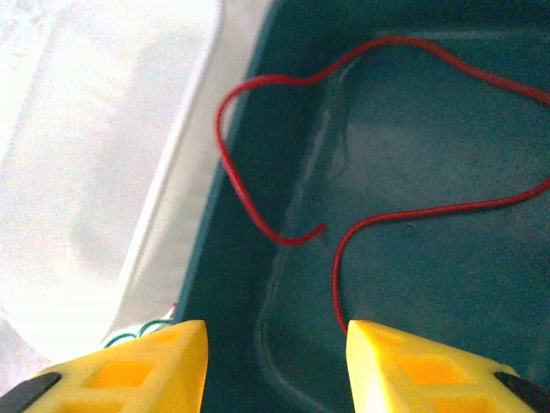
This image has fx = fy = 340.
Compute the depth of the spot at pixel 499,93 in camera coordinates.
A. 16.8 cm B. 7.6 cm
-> A. 16.8 cm
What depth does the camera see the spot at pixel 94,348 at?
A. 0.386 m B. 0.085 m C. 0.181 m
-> C. 0.181 m
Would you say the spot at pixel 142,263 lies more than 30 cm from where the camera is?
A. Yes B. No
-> B. No
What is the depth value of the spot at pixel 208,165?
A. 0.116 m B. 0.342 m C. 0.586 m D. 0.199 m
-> D. 0.199 m
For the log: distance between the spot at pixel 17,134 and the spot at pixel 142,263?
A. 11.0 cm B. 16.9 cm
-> B. 16.9 cm
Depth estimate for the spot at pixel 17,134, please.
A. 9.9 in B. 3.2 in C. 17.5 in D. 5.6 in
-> A. 9.9 in
